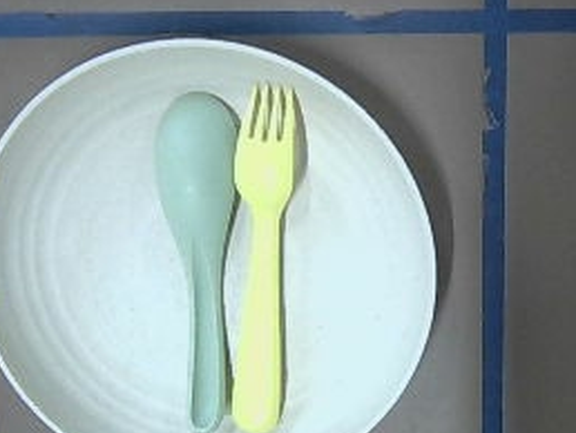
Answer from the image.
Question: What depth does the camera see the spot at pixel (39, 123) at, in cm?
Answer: Maybe 46.6 centimeters.

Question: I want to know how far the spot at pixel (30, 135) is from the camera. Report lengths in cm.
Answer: About 46.5 centimeters from the camera.

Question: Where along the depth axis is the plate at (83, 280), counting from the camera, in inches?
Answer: About 19.3 inches.

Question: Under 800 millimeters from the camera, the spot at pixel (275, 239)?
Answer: yes

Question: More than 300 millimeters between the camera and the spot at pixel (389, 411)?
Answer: yes

